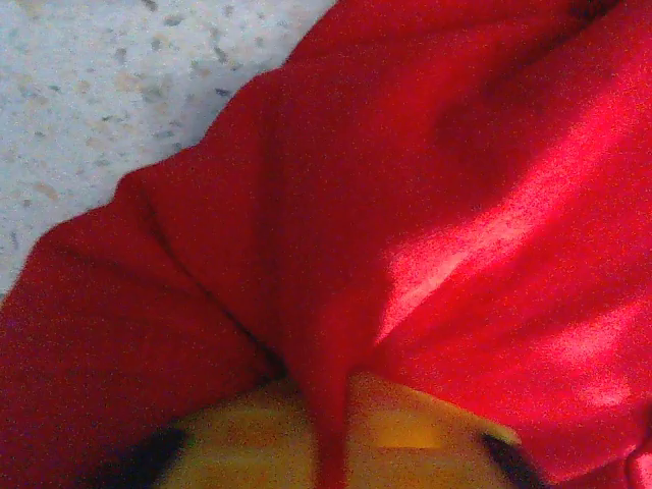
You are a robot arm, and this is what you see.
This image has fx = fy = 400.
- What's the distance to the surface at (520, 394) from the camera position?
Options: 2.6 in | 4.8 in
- 4.8 in
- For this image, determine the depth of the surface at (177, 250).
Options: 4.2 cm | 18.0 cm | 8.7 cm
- 8.7 cm
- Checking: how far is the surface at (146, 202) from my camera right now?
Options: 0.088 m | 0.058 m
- 0.088 m
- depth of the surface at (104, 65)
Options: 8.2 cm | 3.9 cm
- 8.2 cm
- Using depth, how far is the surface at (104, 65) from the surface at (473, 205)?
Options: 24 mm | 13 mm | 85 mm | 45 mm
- 85 mm
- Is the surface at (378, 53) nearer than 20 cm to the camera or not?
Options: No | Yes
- Yes
